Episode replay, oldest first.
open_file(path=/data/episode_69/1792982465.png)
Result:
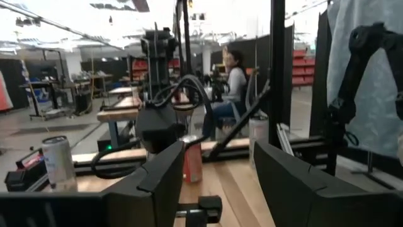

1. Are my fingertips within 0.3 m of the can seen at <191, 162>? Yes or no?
no
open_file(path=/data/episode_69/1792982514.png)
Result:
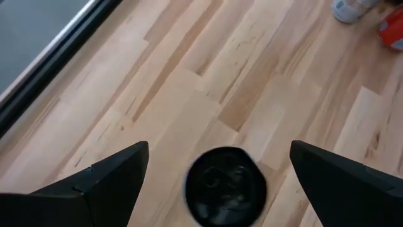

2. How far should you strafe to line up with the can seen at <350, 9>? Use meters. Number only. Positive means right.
+0.228
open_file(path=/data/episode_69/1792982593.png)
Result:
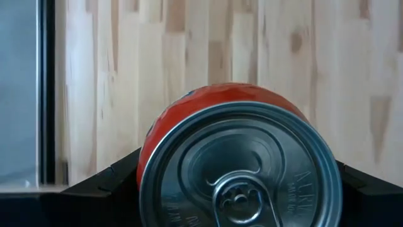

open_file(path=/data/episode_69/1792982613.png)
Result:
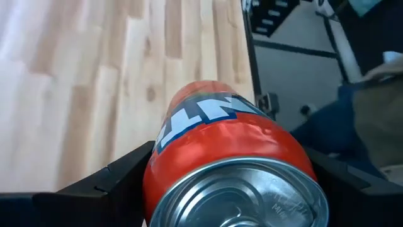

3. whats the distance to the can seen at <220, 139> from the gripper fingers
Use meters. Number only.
0.052
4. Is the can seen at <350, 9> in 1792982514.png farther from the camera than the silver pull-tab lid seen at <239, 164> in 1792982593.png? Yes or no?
yes
